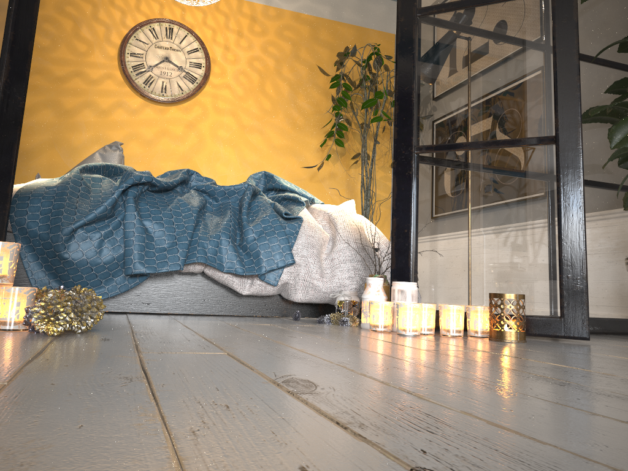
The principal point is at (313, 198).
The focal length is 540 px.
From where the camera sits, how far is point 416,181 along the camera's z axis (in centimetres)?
201

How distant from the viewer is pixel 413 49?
6.86 ft

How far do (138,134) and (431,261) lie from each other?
122 inches

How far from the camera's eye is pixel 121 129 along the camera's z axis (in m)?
4.29

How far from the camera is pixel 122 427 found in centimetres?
45

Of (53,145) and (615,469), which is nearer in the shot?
(615,469)

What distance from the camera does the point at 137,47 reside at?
4.39 m

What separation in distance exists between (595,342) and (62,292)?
160cm

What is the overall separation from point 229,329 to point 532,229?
1.04 meters

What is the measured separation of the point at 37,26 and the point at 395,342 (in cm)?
401

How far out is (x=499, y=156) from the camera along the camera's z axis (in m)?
1.89

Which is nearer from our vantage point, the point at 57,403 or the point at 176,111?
the point at 57,403

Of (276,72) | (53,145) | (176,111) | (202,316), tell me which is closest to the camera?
(202,316)

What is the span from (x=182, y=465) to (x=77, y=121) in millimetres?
4260

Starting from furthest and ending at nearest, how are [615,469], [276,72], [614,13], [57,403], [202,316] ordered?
[276,72] → [614,13] → [202,316] → [57,403] → [615,469]

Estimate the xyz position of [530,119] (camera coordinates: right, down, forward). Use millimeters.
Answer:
(745, -271, 1870)

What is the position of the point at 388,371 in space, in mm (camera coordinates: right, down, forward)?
(118, 275, 860)

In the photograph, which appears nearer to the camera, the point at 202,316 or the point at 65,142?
the point at 202,316

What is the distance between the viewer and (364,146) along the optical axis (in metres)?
4.52

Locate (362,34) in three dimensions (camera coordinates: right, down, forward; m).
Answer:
(0.46, -1.57, 5.17)

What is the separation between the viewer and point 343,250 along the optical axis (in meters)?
2.31

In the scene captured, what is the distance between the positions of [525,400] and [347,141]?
4.35 meters

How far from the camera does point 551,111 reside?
1.84m
